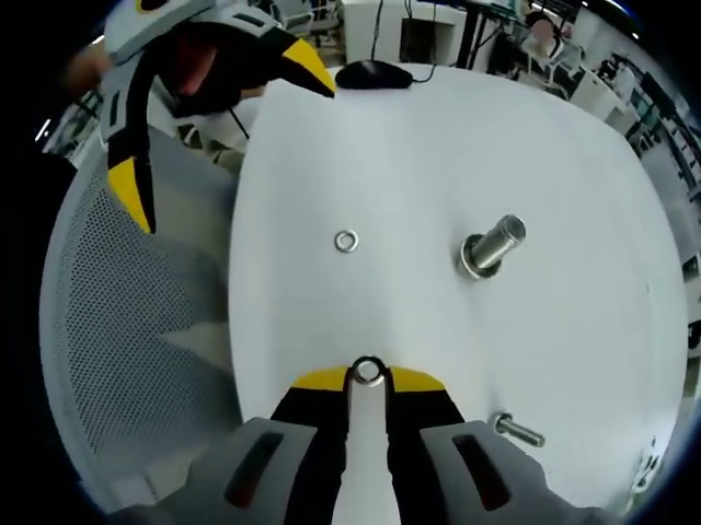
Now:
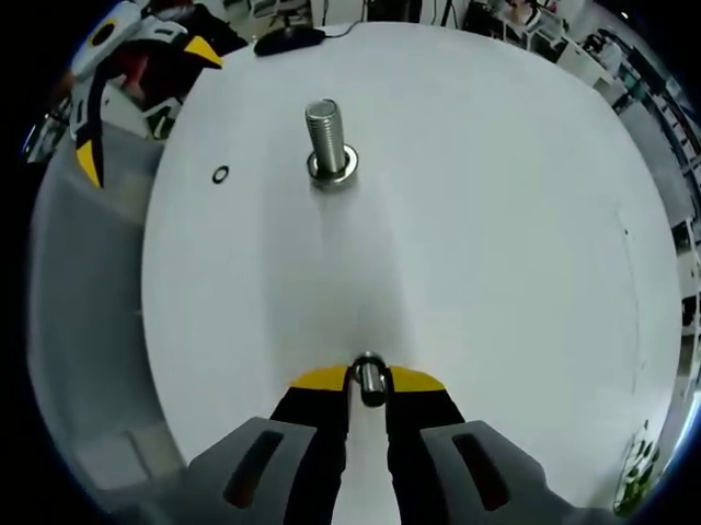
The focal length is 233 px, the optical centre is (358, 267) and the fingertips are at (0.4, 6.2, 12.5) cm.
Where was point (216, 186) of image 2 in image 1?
[342, 255]
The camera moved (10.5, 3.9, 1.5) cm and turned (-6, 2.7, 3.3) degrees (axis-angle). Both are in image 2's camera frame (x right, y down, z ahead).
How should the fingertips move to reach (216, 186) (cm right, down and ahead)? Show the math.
In image 1: (342, 255)
Lens distortion: too large to triangulate
Estimated depth ≈ 16.7 cm
Right of the camera ≈ -12.4 cm
Down from the camera ≈ -7.1 cm
Offset = (right, down, depth) − fingertips = (-12.4, -7.1, 16.7) − (0.4, 6.2, 12.5) = (-12.8, -13.3, 4.2) cm
Would the fingertips close on that exact spot? no
